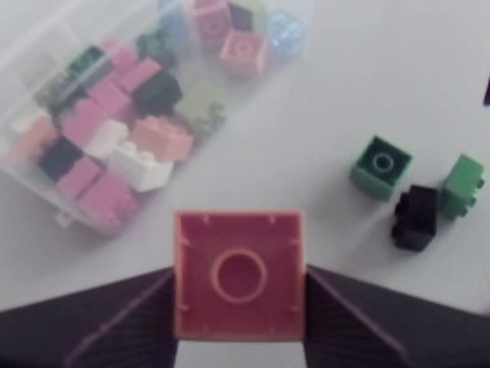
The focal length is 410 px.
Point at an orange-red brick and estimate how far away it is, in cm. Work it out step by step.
Position in the image: (240, 273)
Opposite edges: (239, 213), (239, 341)
Span in pixels = 341 - 213 = 128 px
Actual span ≈ 3.2 cm
Distance from the camera = focal length · actual span / span in pixels = 410 · 3.2 / 128 = 10.2 cm
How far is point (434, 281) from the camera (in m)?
0.24
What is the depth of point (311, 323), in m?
0.09
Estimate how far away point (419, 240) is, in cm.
23.3
